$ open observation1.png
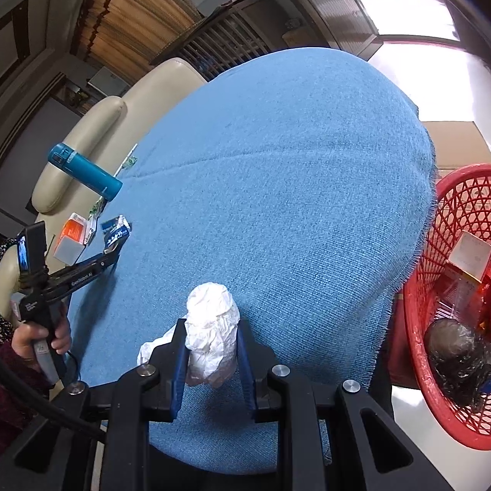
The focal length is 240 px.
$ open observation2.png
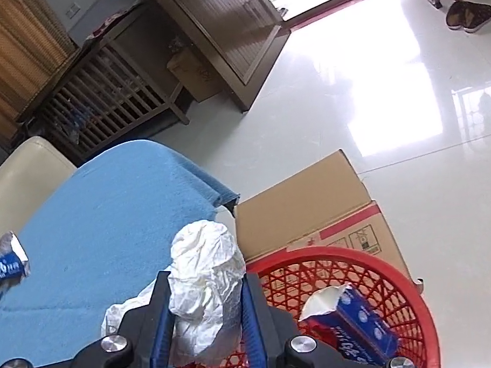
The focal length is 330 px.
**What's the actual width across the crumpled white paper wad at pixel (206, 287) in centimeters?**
2.3 centimetres

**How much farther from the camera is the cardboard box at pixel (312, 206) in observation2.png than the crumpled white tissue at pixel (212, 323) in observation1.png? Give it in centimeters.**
38.7 centimetres

